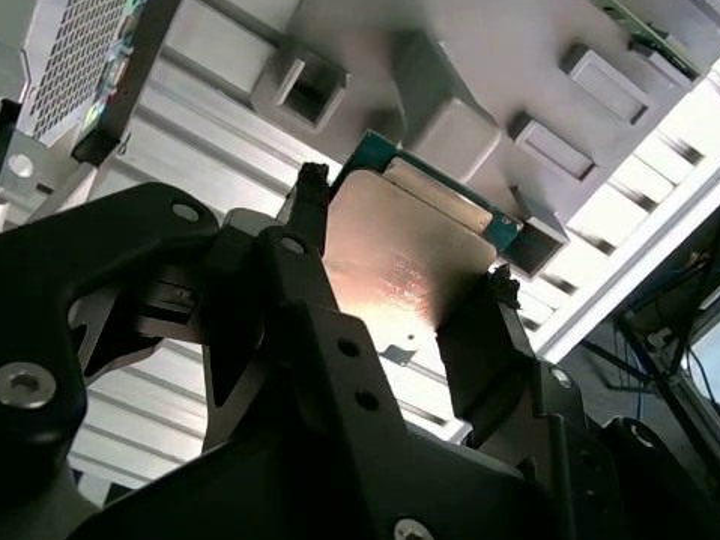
Seen from the camera, the point at x=403, y=373 lies at a depth of 0.480 meters.
Seen from the camera, the point at x=271, y=465 lies at a depth of 0.072 meters.
Seen from the camera, the point at x=379, y=80 lies at a depth of 0.352 meters.
Seen from the camera, the point at x=251, y=378 lies at a depth of 0.095 meters.
Seen from the camera, the point at x=645, y=430 lies at a depth of 0.113 meters.
Seen from the camera, the point at x=181, y=247 lies at a depth of 0.099 meters.
The point at x=549, y=151 appears at a camera distance of 0.369 meters.
